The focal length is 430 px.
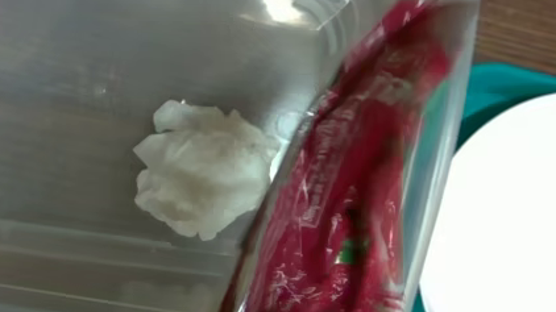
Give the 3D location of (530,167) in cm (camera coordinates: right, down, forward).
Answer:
(15.5, 0.8, 27.9)

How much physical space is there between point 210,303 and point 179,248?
0.127 feet

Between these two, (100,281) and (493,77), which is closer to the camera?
(100,281)

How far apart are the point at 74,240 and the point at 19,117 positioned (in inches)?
3.04

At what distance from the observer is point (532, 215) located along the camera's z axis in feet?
0.918

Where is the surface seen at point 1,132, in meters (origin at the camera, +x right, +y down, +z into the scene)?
(-0.158, -0.014, 0.231)

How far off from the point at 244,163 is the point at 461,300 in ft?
0.543

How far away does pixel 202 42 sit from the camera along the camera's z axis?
0.816ft

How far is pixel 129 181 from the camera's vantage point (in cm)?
24.2

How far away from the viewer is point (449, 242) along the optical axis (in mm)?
269

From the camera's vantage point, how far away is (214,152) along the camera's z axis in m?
0.213

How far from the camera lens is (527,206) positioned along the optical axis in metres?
0.279

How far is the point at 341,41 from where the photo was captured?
262mm

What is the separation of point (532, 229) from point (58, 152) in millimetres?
292

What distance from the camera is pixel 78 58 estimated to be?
237 mm

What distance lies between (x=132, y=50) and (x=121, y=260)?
0.122 m

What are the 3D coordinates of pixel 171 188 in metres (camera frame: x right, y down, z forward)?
(-0.055, 0.017, 0.216)

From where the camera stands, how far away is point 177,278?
0.248 m

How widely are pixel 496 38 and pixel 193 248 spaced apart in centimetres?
22.4
